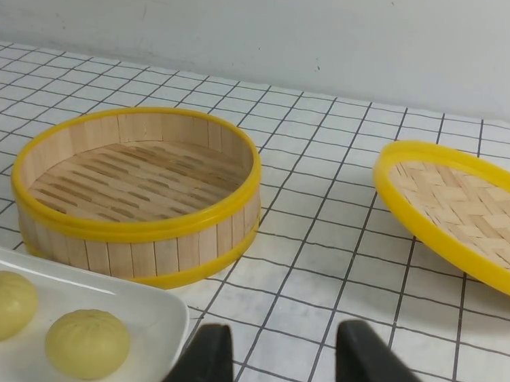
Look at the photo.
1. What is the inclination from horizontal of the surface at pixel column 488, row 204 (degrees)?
about 20 degrees
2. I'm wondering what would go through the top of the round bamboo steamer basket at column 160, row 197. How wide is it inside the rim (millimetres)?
about 213 mm
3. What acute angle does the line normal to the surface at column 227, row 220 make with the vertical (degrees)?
about 89 degrees
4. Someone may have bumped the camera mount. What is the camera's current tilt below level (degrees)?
about 32 degrees
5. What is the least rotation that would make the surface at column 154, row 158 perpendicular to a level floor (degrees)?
about 88 degrees
